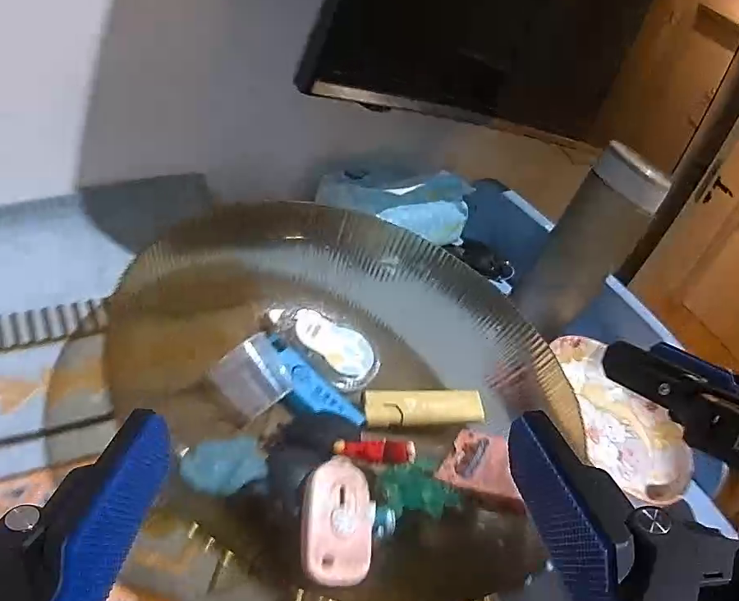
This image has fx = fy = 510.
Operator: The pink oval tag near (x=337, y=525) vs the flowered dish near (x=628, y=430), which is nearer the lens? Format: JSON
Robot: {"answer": "pink oval tag"}
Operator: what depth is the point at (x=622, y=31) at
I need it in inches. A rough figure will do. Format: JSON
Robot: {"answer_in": 16}
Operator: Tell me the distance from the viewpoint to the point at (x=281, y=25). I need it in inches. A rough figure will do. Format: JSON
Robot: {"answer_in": 13}
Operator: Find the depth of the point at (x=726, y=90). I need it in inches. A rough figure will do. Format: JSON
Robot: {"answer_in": 48}
